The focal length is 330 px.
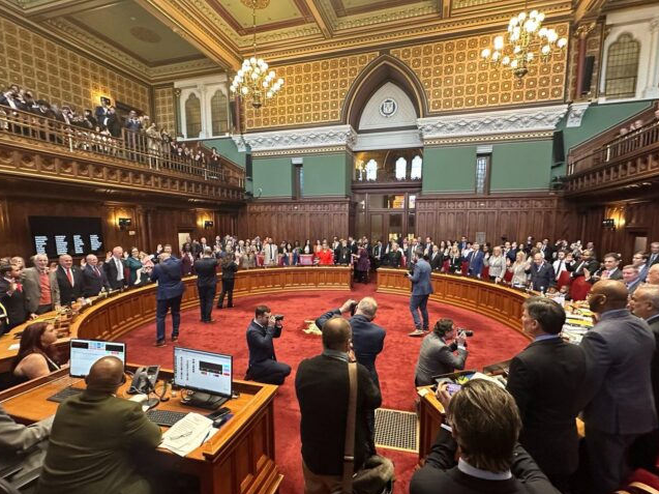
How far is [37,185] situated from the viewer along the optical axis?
312 inches

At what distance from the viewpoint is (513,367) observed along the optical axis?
5.64 feet

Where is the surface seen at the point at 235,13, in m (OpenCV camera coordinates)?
(-3.30, -8.17, 12.11)

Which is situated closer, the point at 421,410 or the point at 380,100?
the point at 421,410

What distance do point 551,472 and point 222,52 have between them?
15481 millimetres

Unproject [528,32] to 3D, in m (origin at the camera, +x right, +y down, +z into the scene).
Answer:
(4.59, -4.90, 7.70)

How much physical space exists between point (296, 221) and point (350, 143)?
4.10m

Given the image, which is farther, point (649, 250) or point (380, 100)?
point (380, 100)

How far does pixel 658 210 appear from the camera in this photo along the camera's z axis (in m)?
7.33

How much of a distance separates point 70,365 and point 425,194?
12274 millimetres

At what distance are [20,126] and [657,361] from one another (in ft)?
39.0

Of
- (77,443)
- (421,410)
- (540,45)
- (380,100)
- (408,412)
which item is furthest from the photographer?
(380,100)

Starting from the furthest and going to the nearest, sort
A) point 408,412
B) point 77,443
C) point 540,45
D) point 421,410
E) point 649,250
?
point 540,45
point 649,250
point 408,412
point 421,410
point 77,443

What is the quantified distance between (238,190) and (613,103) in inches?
565

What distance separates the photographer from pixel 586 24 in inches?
427

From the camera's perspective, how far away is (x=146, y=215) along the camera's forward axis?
10984 millimetres

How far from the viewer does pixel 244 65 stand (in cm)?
1009

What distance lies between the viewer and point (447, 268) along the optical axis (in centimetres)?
1059

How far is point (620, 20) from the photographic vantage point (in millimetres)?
11019

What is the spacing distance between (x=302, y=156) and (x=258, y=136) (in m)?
2.23

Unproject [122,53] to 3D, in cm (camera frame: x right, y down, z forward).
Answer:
(-885, -824, 1475)

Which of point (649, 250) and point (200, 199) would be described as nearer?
point (649, 250)

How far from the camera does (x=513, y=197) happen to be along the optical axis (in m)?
12.0
